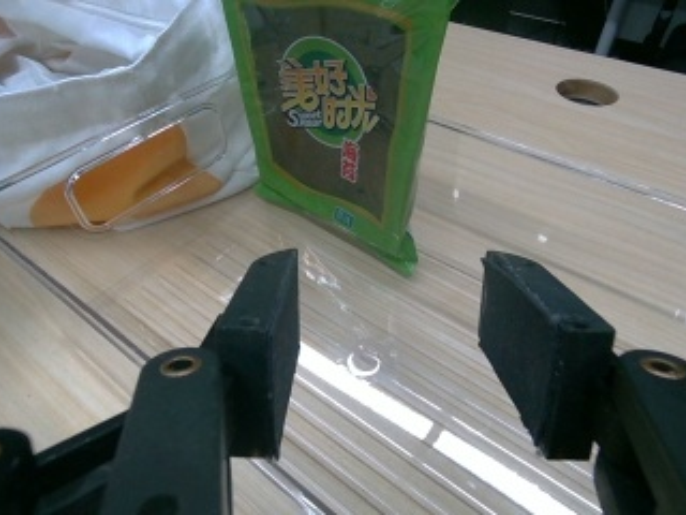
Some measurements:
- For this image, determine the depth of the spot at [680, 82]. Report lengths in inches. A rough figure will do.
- 15 in
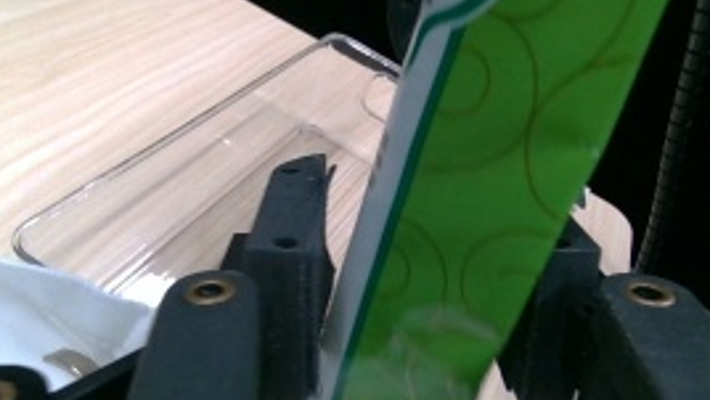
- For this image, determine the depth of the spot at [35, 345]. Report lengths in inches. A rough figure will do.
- 7 in
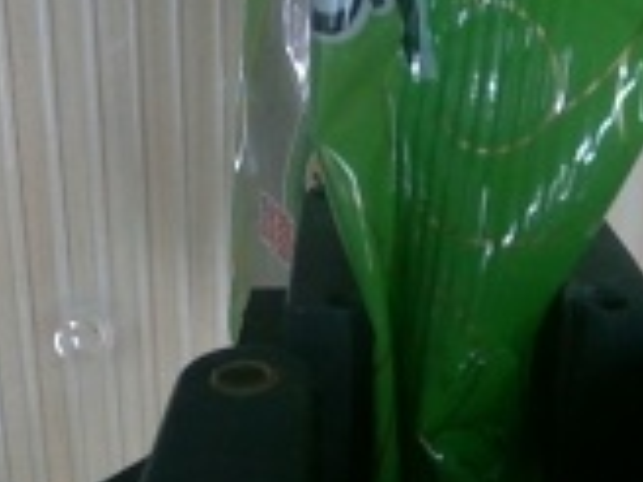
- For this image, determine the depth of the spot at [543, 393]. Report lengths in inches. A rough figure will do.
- 3 in
